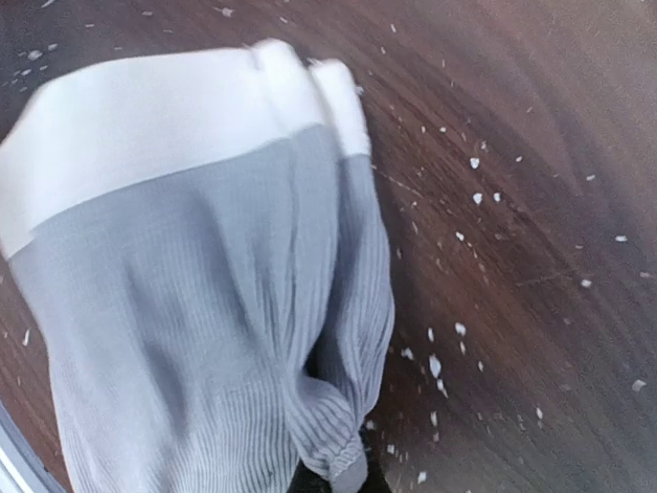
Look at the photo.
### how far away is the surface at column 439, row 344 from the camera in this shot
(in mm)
111 mm

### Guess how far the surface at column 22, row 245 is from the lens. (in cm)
11.8 cm

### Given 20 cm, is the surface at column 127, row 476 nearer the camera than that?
Yes

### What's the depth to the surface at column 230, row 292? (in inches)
4.1 in

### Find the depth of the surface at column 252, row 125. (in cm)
10.5 cm

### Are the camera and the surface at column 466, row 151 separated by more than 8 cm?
Yes

